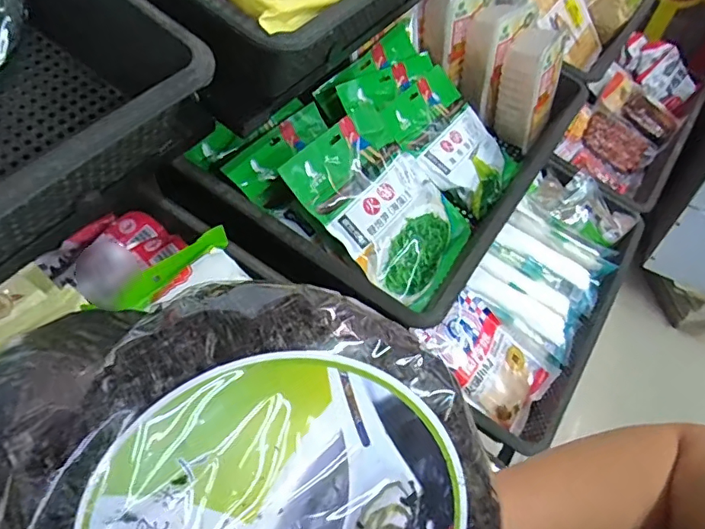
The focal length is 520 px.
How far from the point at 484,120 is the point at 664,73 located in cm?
71.9

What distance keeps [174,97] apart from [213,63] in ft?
0.170

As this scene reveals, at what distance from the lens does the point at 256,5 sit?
0.448 m

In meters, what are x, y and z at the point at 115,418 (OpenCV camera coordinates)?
(-0.076, 0.050, 0.173)

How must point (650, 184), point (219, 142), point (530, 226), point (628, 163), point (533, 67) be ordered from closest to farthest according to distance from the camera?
1. point (219, 142)
2. point (533, 67)
3. point (530, 226)
4. point (650, 184)
5. point (628, 163)

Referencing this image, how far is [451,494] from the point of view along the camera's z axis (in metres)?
0.200

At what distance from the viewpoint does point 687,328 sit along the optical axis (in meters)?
1.659

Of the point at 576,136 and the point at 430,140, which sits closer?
the point at 430,140

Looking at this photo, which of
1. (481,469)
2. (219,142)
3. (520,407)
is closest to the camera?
(481,469)

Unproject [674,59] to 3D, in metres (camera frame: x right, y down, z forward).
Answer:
(0.790, -0.502, 1.231)

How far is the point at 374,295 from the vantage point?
23.09 inches

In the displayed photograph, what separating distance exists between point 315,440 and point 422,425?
4.1 cm

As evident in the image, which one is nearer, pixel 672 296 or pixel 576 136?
pixel 576 136

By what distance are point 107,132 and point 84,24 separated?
0.182 meters

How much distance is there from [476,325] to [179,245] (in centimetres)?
47.1

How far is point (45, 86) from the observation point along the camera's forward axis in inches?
19.22

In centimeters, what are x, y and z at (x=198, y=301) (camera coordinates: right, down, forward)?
(-5.5, 1.3, 19.2)

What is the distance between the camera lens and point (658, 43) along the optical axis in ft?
4.227

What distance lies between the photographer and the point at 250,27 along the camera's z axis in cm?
44.5

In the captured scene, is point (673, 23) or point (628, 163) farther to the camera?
point (673, 23)

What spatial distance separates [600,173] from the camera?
117.7cm

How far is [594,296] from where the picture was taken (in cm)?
92.1

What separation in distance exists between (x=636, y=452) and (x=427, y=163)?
1.646 feet
